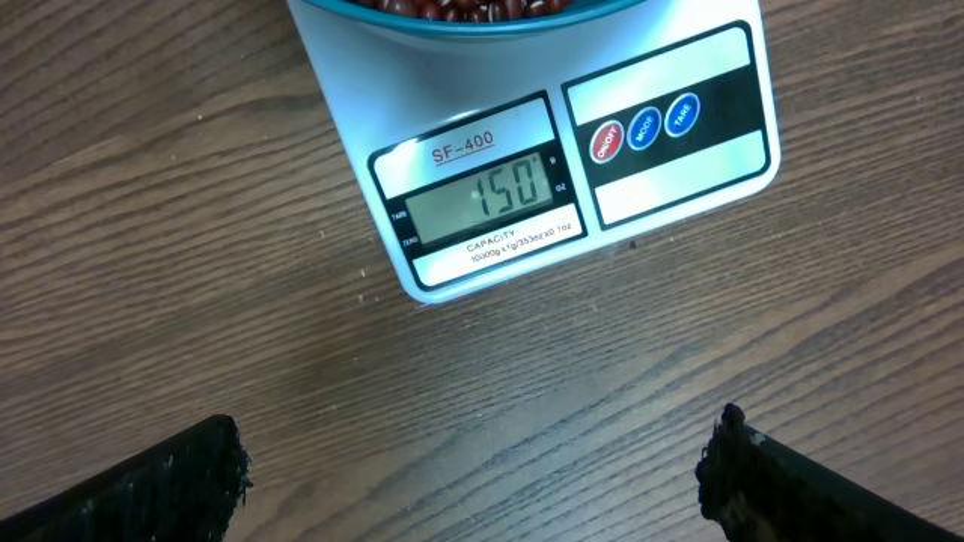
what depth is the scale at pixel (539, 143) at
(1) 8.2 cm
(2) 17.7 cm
(2)

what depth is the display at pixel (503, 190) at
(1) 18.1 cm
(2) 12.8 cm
(1)

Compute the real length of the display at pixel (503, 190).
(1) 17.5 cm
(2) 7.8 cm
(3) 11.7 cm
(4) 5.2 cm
(4)

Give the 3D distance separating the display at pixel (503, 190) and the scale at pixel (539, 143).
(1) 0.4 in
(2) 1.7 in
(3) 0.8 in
(3)

